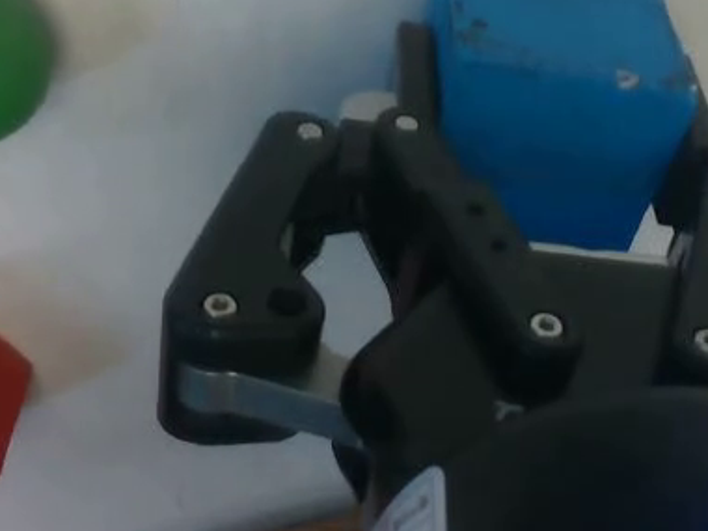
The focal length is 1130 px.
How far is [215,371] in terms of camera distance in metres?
0.153

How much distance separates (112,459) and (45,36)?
18.0 cm

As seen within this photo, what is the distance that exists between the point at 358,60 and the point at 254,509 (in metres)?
0.197

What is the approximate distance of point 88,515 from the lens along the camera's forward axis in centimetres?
42.1

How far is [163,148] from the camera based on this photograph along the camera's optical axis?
1.011 feet

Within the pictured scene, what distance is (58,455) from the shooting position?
1.306ft

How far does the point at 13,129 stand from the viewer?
267 mm

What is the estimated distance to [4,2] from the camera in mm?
253

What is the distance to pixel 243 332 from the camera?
15.1cm

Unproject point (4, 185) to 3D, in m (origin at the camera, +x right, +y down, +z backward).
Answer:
(-0.096, -0.022, -0.317)

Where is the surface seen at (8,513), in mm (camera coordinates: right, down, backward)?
(-125, 89, -420)

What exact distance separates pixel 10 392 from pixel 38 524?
93 millimetres

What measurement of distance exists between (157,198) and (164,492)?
0.451 feet

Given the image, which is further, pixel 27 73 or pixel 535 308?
pixel 27 73

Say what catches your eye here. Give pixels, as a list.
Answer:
- blue cube [559, 110]

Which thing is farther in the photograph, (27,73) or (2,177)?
(2,177)

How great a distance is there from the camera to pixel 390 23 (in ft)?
0.924
